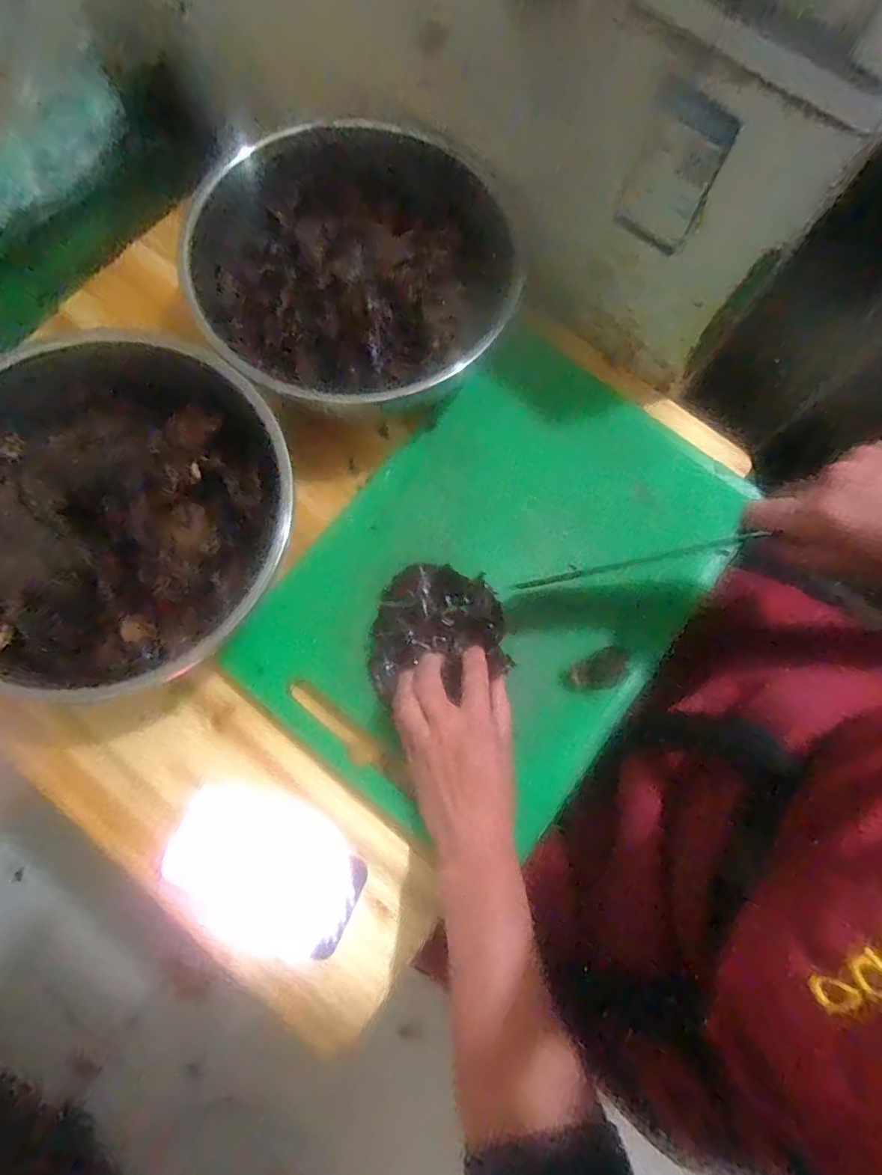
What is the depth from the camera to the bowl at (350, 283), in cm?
54.3
